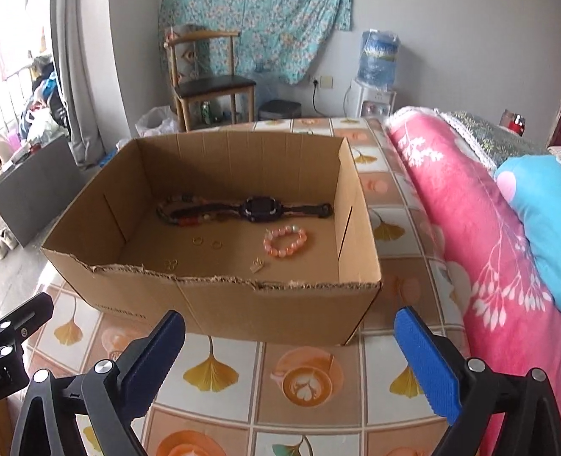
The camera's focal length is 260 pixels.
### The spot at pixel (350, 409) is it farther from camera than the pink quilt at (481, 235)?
No

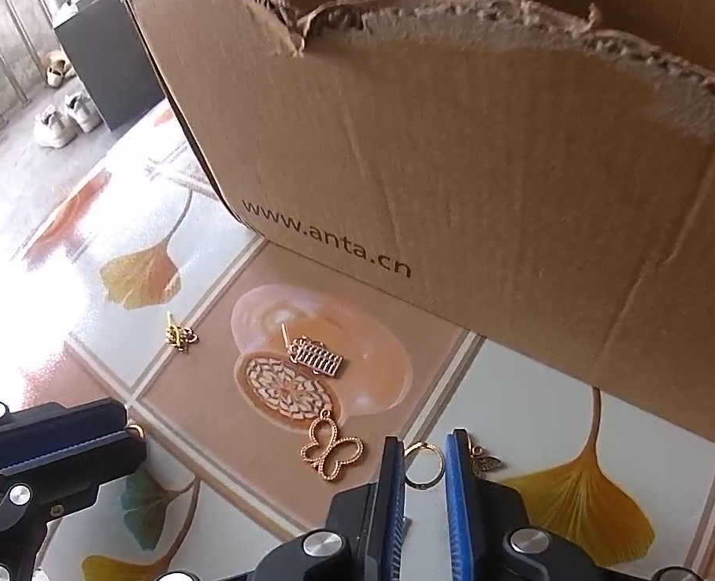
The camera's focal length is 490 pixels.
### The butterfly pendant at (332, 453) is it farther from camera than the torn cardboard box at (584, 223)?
Yes

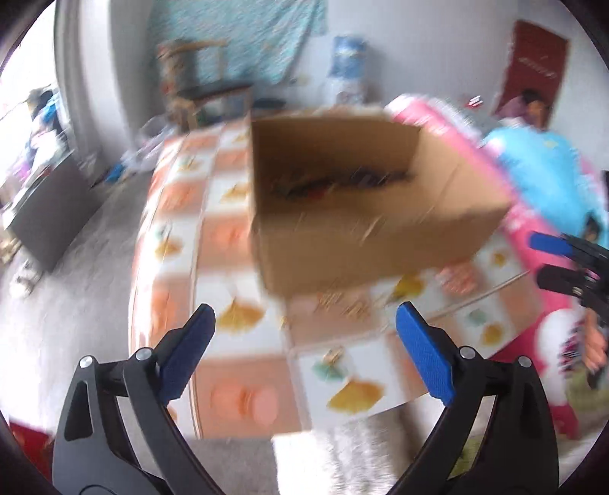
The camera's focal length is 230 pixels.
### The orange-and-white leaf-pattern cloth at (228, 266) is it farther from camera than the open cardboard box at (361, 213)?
No

